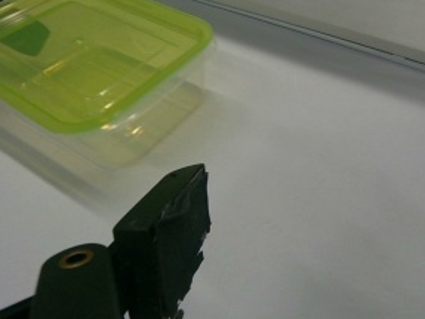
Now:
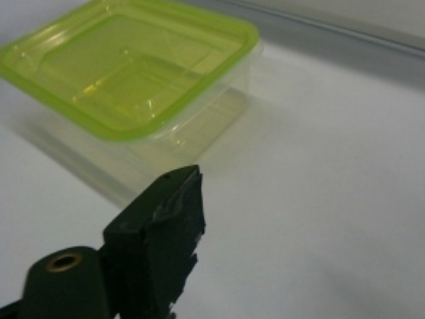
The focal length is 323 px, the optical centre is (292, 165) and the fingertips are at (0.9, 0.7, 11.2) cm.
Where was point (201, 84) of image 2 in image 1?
[157, 77]
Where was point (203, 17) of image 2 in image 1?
[158, 10]
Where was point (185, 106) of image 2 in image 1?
[137, 98]
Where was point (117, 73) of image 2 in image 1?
[69, 63]
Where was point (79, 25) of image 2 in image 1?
[28, 10]
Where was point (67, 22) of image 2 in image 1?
[16, 6]
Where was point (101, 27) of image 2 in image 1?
[53, 13]
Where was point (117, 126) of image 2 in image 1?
[68, 118]
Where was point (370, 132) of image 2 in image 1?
[334, 130]
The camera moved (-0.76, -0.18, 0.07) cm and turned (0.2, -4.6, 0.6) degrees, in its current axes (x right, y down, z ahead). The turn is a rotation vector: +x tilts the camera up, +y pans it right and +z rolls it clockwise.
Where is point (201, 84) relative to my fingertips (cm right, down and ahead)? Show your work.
Match in image 1: (157, 77)
Lens distortion: small, but the point shifts too little to triangulate reliably
Estimated depth ≈ 16.5 cm
Right of the camera = (x - centre x) · depth / focal length = (201 - 292) · 16.5 / 323 = -4.6 cm
Down from the camera = (y - centre y) · depth / focal length = (84 - 165) · 16.5 / 323 = -4.1 cm
Offset = (right, down, depth) - fingertips = (-4.6, -4.1, 16.5) - (0.9, 0.7, 11.2) = (-5.5, -4.8, 5.3) cm
Between the fingers? no
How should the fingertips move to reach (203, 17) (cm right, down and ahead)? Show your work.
Match in image 1: (158, 10)
Lens distortion: small, but the point shifts too little to triangulate reliably
Estimated depth ≈ 21.2 cm
Right of the camera = (x - centre x) · depth / focal length = (203 - 292) · 21.2 / 323 = -5.8 cm
Down from the camera = (y - centre y) · depth / focal length = (17 - 165) · 21.2 / 323 = -9.7 cm
Offset = (right, down, depth) - fingertips = (-5.8, -9.7, 21.2) - (0.9, 0.7, 11.2) = (-6.7, -10.4, 10.0) cm
Between the fingers? no
